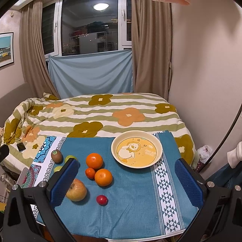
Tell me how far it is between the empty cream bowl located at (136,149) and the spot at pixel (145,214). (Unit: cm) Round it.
27 centimetres.

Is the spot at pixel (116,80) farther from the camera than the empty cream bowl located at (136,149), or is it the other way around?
The spot at pixel (116,80).

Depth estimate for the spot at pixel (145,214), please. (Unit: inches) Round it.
9 inches.

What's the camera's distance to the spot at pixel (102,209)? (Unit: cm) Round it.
26 centimetres.

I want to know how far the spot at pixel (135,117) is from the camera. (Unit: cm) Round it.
101 centimetres.

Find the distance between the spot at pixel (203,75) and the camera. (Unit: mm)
748 millimetres.

